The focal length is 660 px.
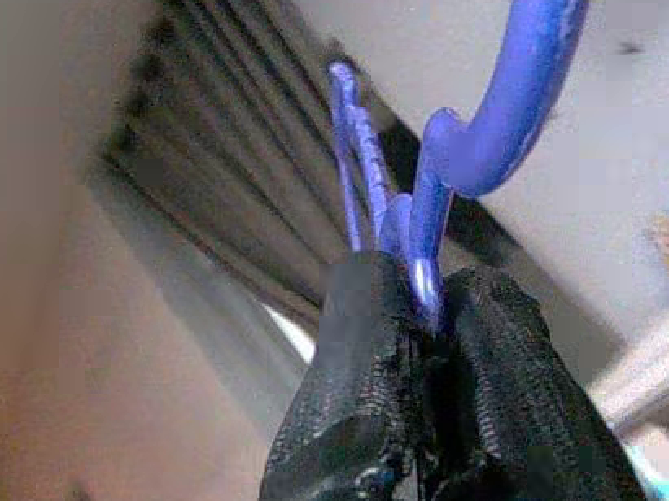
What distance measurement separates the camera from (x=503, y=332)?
72 millimetres

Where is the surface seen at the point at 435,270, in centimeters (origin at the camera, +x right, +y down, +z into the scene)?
(1.3, 0.3, 8.5)

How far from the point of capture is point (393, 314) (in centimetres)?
7.7

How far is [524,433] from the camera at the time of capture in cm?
6.2

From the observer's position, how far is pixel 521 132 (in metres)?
0.061

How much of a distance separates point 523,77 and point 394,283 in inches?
1.30

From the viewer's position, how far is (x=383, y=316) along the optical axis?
0.251 ft

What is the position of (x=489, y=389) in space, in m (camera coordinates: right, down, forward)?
(0.016, 0.014, 0.067)

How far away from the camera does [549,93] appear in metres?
0.058

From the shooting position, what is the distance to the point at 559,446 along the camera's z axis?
0.201ft

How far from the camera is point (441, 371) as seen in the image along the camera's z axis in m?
0.073

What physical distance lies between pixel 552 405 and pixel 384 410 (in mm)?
17

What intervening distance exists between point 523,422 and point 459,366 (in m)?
0.010

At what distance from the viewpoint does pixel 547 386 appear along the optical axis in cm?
6.6

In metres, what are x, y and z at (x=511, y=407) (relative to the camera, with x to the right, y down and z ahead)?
(0.018, 0.016, 0.065)
